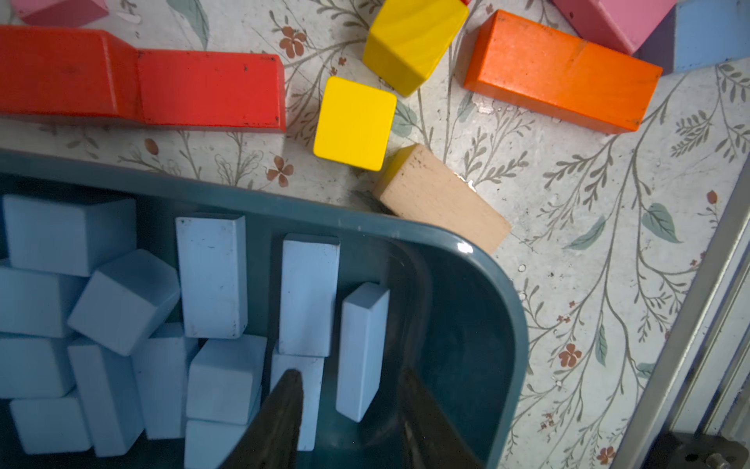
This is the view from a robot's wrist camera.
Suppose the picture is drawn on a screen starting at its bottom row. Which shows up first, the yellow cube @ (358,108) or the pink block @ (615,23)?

The yellow cube.

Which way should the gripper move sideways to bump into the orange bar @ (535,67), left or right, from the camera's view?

Right.

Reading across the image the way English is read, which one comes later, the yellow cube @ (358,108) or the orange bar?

The orange bar.

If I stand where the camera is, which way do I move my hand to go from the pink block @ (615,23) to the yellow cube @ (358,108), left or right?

Left.

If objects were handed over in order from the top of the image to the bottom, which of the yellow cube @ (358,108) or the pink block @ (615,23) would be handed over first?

The pink block.

